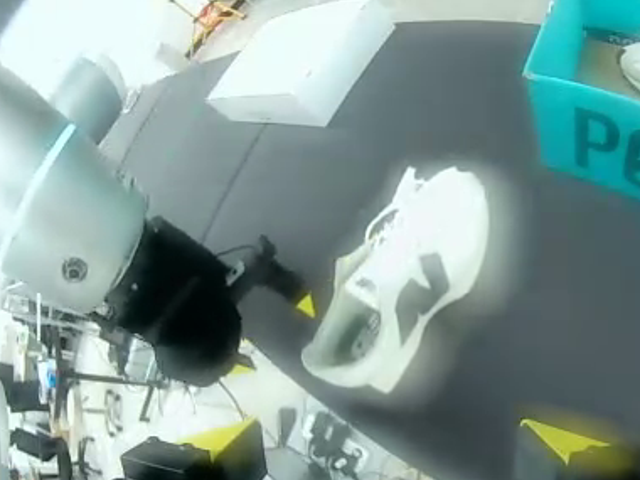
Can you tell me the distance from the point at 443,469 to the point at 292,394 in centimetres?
117.3

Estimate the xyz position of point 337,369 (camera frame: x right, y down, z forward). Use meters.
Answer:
(0.016, 0.134, 0.352)

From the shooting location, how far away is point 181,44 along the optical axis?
4.20 meters

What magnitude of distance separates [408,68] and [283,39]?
315 millimetres

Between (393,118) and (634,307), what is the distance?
44.8cm

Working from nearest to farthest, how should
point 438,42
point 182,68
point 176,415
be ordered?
point 438,42, point 176,415, point 182,68

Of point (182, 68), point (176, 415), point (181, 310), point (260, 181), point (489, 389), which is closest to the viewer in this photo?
point (181, 310)

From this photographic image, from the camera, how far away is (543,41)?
275 mm

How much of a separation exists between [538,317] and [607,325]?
0.08 m

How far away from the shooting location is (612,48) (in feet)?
1.15

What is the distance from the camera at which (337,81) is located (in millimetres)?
627

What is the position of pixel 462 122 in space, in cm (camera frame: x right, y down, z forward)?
(19.8, -18.0, 47.4)

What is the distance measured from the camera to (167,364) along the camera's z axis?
231 millimetres

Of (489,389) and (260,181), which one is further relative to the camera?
(260,181)

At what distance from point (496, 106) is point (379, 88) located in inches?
8.95

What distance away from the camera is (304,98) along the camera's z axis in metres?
0.59

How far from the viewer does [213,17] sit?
4.23 meters

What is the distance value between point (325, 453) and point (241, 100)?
1083 mm

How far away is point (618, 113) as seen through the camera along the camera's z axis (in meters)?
0.22

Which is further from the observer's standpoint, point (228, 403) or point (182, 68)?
point (182, 68)

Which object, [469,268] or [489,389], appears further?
[469,268]

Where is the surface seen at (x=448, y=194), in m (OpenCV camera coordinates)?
(0.138, -0.053, 0.371)

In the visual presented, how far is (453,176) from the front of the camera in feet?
1.25
